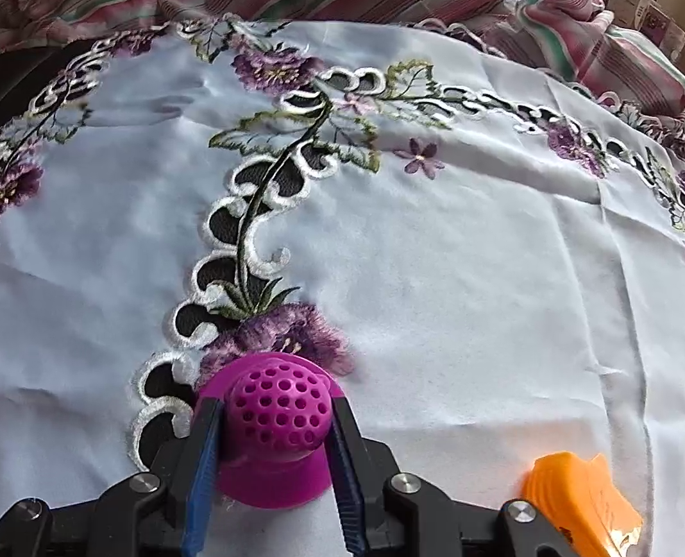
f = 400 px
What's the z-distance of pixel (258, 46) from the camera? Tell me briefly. Roughly 260 mm from the viewpoint.
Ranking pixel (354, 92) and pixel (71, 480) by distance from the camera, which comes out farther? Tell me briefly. Pixel (354, 92), by depth.
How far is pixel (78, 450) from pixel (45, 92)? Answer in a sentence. They're about 271 mm apart.
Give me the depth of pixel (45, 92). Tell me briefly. Roughly 216 mm from the viewpoint.
